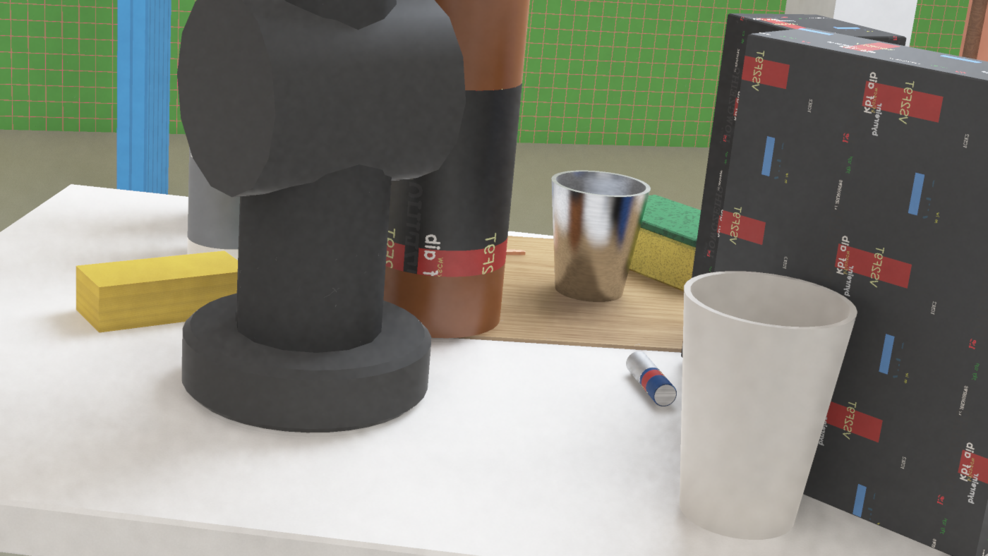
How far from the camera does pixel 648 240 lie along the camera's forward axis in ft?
3.38

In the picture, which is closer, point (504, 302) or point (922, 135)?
point (922, 135)

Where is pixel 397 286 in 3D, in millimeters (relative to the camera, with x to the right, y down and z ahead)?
(-59, 5, 881)

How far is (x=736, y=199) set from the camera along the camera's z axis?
28.40 inches

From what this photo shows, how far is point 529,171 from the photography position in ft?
14.24

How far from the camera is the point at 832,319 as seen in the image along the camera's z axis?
683 millimetres

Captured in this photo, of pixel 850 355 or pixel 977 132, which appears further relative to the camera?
pixel 850 355

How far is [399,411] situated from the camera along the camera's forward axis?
2.516ft

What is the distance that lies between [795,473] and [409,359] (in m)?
0.21

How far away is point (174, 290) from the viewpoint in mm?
871

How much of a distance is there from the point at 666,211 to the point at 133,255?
0.39 meters

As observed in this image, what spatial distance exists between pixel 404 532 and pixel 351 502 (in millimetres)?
37

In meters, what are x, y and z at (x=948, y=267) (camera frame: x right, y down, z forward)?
(0.206, -0.005, 0.652)

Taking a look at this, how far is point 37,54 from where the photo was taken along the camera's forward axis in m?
4.22

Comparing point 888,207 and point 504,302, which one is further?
point 504,302

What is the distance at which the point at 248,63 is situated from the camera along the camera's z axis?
0.70m

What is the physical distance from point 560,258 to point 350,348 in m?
0.25
